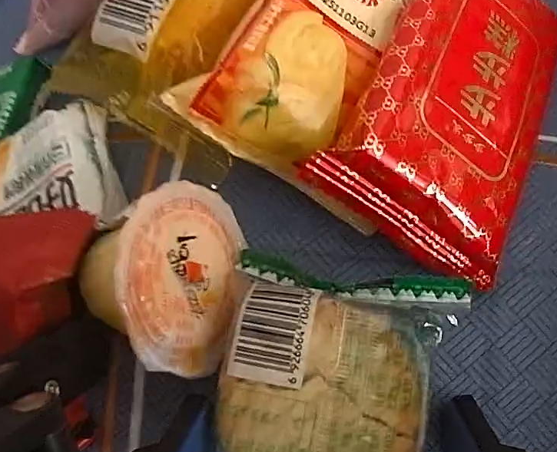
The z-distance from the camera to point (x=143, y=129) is 14.3 centimetres.
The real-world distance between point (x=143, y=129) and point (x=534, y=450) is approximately 14.9 centimetres.
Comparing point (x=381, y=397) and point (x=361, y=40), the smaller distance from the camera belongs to point (x=381, y=397).
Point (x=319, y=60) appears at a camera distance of 11.4 centimetres.
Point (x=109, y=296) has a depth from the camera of 10.7 centimetres.
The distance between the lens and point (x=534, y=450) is 10.3 centimetres.
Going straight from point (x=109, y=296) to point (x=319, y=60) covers 7.7 centimetres.
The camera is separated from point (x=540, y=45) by 13.0 centimetres.
